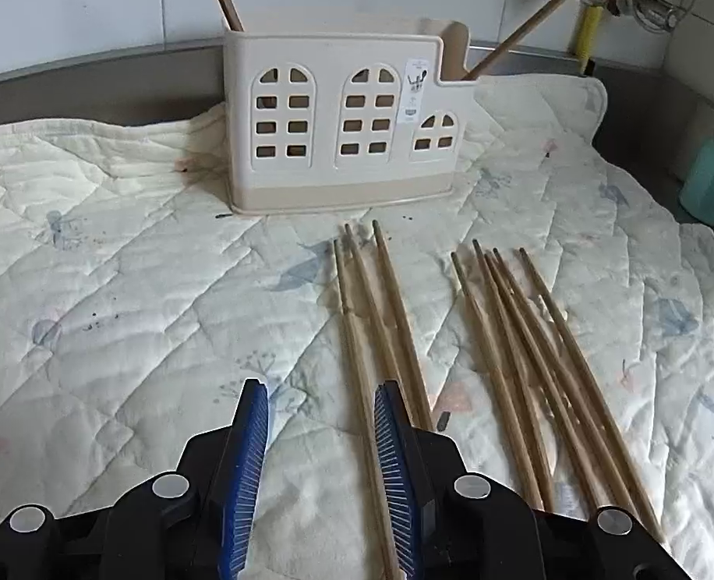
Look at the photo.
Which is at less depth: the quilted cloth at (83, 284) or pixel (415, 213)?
The quilted cloth at (83, 284) is in front.
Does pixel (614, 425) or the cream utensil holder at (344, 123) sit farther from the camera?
The cream utensil holder at (344, 123) is the more distant one.
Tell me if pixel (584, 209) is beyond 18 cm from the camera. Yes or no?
yes
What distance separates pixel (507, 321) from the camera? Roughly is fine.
I'd say 30 cm.
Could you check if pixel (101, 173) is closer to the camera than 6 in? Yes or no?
no
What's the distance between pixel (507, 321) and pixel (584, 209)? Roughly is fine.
Looks like 21 cm.
